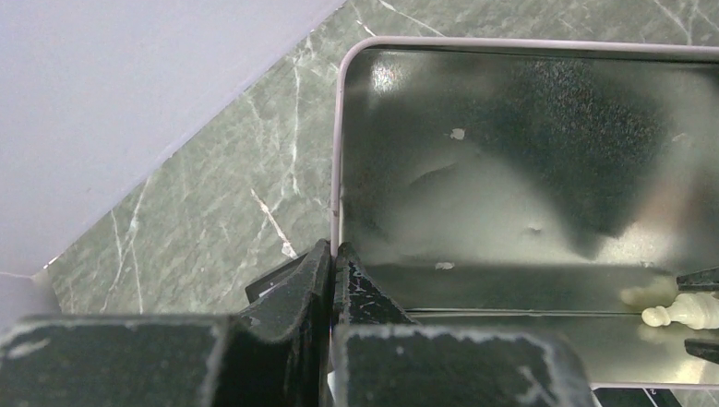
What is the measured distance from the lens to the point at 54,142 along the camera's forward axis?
40.6 cm

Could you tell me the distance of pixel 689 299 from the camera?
0.182m

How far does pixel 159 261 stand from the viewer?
0.455 meters

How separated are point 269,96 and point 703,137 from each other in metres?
0.415

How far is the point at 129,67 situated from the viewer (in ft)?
1.299

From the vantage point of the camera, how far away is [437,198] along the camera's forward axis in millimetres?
172

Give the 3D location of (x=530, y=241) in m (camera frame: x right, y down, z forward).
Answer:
(0.077, 0.017, 0.181)

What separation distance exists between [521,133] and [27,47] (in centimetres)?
40.3

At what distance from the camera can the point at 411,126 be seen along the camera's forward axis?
15.9 centimetres

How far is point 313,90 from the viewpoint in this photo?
46.3cm

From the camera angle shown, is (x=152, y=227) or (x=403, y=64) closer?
(x=403, y=64)

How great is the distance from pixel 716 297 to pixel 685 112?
0.088 meters

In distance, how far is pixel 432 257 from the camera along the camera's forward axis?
182 millimetres

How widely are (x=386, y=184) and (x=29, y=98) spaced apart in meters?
0.382

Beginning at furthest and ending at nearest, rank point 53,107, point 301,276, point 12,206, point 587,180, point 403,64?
point 12,206 > point 53,107 > point 587,180 > point 403,64 > point 301,276

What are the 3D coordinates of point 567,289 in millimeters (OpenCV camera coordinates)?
(98, 40, 188)

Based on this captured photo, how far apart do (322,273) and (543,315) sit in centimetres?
13.3

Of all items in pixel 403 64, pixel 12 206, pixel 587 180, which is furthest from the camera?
pixel 12 206

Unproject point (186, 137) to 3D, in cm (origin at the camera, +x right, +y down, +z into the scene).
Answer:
(-21.6, -8.2, 49.4)

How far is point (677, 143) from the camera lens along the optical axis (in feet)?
0.544

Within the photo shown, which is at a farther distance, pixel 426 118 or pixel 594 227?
pixel 594 227

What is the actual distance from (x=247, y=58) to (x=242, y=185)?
0.500 feet

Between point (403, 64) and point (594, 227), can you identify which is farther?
point (594, 227)
